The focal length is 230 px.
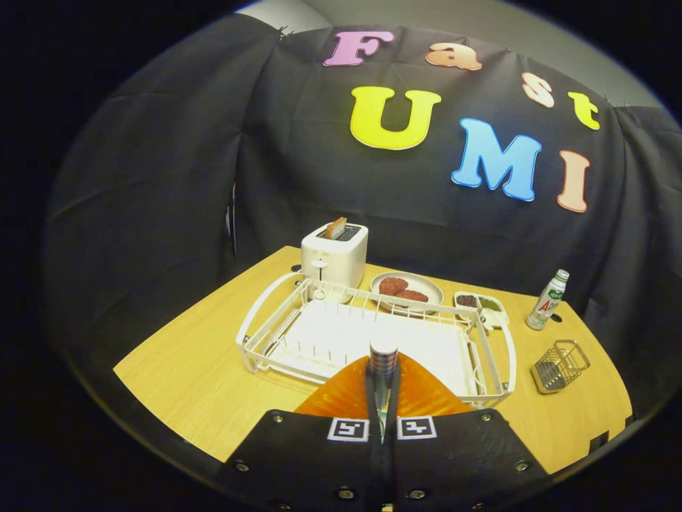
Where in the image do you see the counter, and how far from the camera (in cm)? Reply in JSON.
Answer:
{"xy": [207, 384], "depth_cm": 27.7}

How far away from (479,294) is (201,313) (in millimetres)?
785

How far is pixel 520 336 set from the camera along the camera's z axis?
422 mm

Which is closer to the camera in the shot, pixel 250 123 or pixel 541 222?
pixel 541 222

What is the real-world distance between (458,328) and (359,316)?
0.229m

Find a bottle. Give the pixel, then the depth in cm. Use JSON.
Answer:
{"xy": [548, 300], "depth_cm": 40.6}

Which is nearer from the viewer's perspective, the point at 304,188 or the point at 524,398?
the point at 524,398

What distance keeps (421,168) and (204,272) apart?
0.959 m

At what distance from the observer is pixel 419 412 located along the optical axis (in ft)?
0.232

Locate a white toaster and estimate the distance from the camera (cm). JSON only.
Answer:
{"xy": [334, 254], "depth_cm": 47.6}

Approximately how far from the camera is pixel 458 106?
1.999ft

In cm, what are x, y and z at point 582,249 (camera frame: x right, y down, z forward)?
(103.8, -4.9, 60.4)

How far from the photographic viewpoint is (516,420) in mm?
198

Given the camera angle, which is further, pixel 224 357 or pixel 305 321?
pixel 305 321

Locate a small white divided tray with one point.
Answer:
(485, 304)

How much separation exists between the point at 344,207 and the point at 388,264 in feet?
0.961

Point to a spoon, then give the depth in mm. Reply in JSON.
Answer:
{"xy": [384, 366], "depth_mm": 103}

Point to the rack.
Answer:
(266, 334)

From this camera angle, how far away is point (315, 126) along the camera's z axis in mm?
741

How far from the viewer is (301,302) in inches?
20.09

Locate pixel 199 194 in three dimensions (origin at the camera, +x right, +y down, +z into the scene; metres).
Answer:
(-0.544, -0.263, 0.734)

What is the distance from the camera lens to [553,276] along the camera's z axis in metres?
0.691

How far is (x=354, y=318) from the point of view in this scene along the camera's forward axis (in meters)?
0.475
